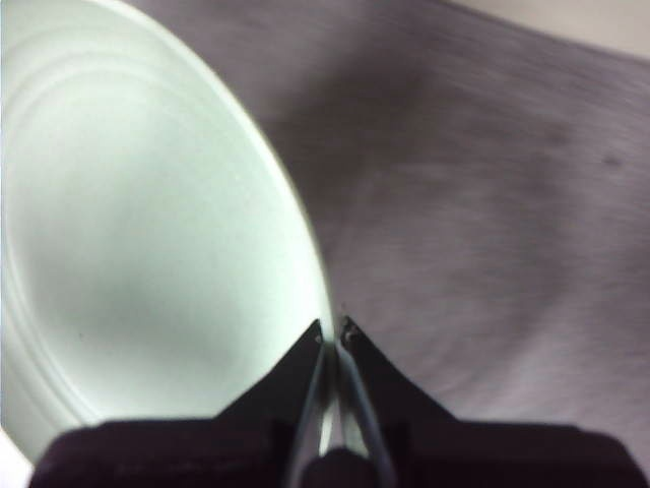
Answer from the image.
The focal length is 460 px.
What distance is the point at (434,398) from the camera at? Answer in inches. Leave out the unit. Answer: 8
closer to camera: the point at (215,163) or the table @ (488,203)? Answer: point at (215,163)
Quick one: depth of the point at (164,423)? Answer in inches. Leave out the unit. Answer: 2
